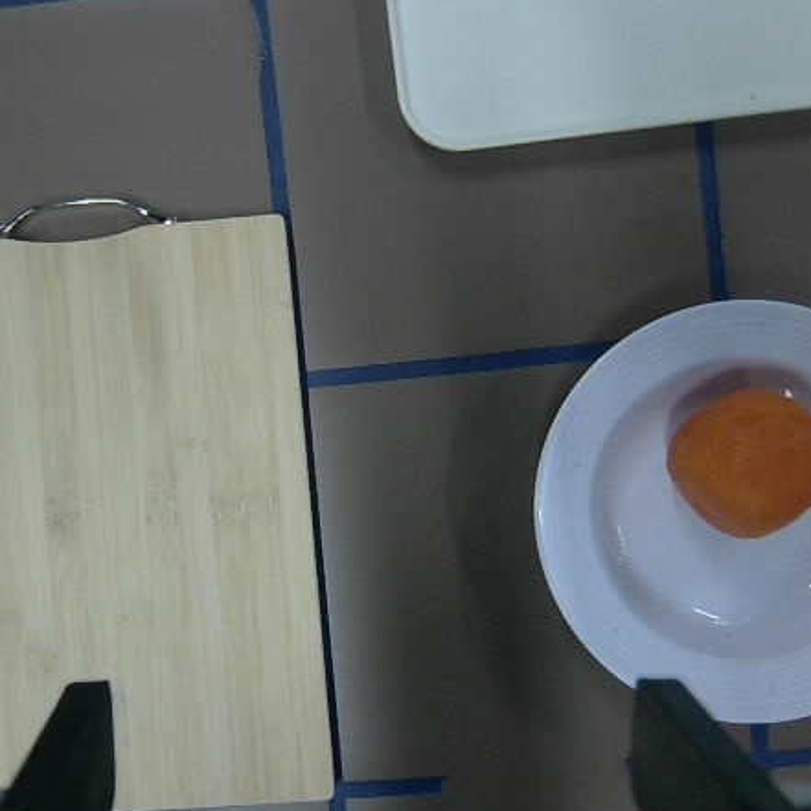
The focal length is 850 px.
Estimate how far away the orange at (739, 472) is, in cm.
41.1
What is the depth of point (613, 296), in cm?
48.0
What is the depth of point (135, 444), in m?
0.49
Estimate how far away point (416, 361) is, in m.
0.49
